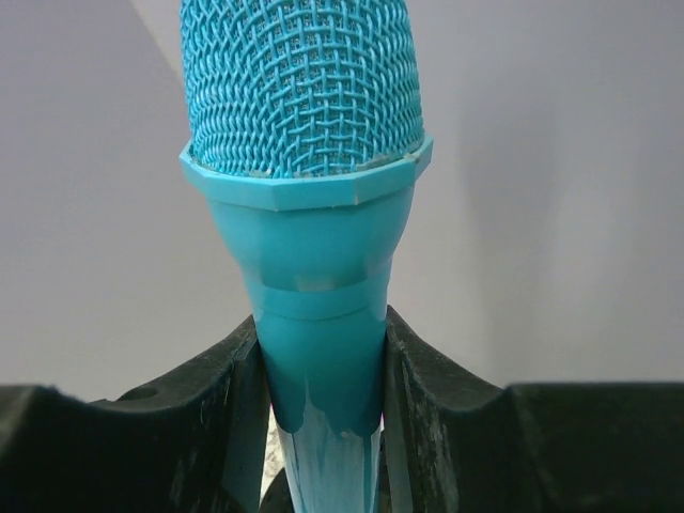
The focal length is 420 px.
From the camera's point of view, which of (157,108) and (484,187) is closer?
(484,187)

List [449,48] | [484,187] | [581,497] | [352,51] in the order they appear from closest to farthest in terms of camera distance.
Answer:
[581,497] < [352,51] < [449,48] < [484,187]

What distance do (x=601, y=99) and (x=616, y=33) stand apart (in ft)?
0.10

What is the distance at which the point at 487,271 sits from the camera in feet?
1.05

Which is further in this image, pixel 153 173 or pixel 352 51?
pixel 153 173

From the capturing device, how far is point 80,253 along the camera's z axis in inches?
14.21

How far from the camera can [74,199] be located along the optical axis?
0.34 metres

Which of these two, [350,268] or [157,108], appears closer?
[350,268]

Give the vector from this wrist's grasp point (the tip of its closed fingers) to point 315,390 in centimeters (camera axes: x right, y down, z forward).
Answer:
(-0.1, 1.4, -4.1)

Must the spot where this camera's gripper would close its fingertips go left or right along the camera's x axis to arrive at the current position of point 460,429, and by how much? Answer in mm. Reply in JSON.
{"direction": "right", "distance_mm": 18}

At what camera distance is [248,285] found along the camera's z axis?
3.91 inches

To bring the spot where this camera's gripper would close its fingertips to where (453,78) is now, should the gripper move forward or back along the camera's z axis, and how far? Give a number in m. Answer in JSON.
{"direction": "forward", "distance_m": 0.104}

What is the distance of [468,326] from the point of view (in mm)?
376

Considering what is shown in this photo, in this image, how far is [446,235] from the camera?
0.32 meters

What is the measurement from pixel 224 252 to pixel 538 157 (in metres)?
0.35

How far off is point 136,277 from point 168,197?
0.09 m

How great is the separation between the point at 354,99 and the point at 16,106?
32.7 cm

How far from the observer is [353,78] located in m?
0.07

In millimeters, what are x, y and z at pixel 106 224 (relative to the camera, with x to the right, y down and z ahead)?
(-211, -30, 368)

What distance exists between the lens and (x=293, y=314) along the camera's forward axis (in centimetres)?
9.6

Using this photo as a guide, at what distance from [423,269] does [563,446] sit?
332 millimetres

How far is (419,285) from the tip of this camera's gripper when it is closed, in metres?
0.24

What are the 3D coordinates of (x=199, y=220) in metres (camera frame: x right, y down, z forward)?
(-0.153, -0.040, 0.440)

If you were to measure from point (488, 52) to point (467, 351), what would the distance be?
27.0 cm

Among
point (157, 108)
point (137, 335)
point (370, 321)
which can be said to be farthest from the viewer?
point (137, 335)

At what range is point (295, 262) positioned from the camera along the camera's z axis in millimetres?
86

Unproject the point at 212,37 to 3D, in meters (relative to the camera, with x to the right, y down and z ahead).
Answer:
(-0.024, -0.039, 0.074)
